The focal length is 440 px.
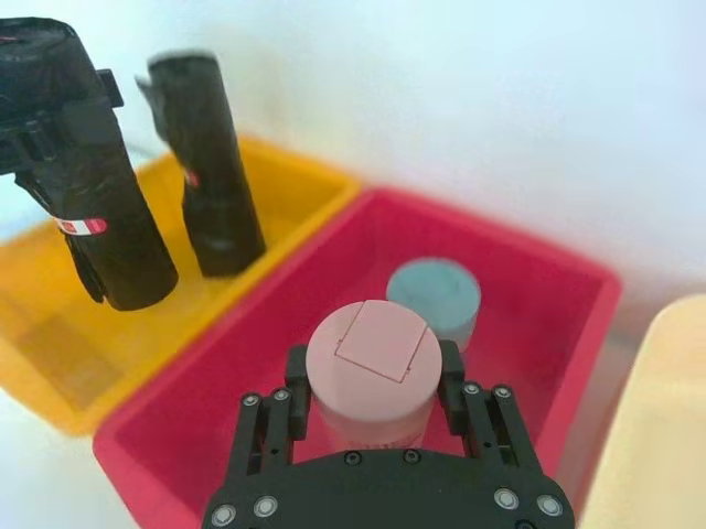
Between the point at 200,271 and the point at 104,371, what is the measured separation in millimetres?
103

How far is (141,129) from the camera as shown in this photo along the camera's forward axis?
0.496 meters

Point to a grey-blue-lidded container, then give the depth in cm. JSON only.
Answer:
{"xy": [434, 292], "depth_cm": 23.0}

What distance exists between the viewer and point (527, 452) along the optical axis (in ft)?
0.381

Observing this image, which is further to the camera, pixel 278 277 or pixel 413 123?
pixel 413 123

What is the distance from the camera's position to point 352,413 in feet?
0.436

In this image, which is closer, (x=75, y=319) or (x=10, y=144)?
(x=10, y=144)

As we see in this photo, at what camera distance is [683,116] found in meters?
0.205

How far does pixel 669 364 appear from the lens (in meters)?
0.255

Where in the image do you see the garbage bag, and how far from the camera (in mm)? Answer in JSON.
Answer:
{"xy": [110, 243], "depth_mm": 237}

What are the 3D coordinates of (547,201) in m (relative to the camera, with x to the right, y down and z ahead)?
(0.123, -0.041, 0.275)

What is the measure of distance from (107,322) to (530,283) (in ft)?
1.008

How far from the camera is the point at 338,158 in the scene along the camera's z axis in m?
0.358

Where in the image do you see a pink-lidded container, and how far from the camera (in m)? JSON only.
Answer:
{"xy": [374, 392], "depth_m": 0.136}

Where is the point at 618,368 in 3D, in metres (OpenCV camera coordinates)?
(0.176, 0.070, 0.287)

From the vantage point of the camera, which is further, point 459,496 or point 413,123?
point 413,123

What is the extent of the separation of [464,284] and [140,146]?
45.2 centimetres

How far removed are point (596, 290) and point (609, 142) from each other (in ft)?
0.277

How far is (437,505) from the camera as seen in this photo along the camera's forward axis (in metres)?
0.090

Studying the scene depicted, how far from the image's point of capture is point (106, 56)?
45.0 centimetres
